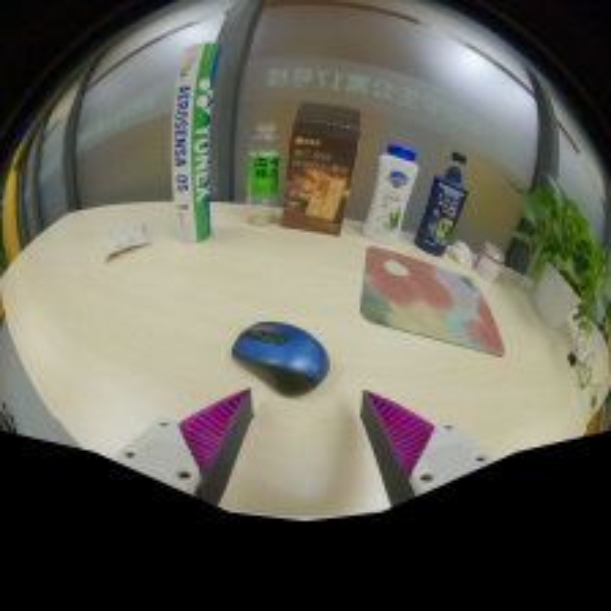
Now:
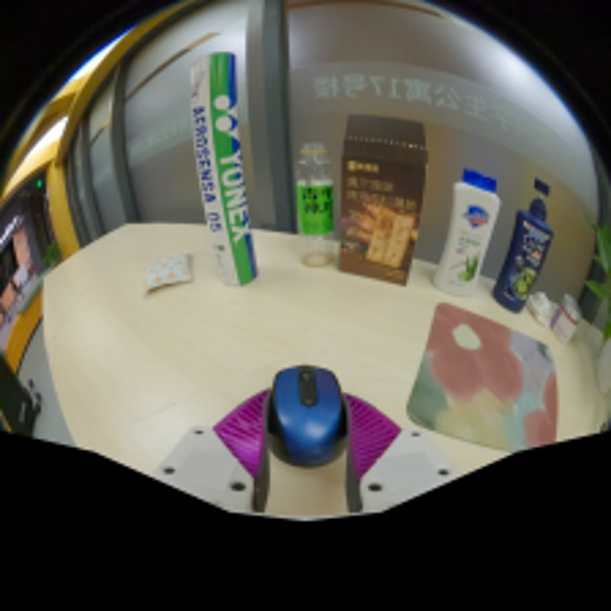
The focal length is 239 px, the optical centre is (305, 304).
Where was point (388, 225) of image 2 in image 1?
[325, 186]
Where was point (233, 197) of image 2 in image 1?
[200, 162]
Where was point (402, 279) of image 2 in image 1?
[336, 230]
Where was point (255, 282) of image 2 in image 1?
[209, 239]
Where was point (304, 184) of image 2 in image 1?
[255, 154]
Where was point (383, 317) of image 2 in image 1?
[325, 256]
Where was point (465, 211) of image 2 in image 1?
[388, 175]
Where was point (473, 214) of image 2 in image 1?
[395, 177]
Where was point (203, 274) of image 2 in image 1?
[159, 237]
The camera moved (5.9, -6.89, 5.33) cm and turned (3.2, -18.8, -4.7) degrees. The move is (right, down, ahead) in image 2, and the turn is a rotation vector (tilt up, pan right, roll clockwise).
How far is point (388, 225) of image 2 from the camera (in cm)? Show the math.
Same point in image 1: (325, 186)
Lens distortion: too large to triangulate
Depth ≈ 31.4 cm
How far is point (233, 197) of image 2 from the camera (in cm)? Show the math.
Same point in image 1: (200, 162)
Lens distortion: too large to triangulate
Depth ≈ 29.8 cm
